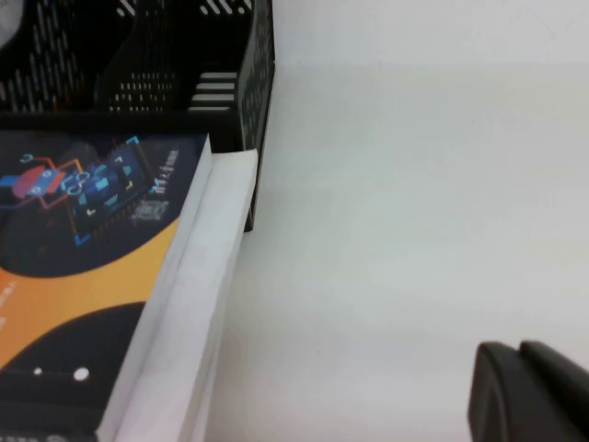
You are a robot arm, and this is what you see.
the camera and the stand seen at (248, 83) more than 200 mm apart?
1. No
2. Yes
2. Yes
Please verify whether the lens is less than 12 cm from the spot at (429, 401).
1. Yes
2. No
2. No
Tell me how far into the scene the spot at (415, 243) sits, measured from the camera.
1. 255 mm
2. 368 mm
2. 368 mm
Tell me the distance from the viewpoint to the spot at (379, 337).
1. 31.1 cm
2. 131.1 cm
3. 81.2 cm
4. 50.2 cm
1. 31.1 cm
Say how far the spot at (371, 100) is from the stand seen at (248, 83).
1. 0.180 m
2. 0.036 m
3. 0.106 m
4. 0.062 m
1. 0.180 m
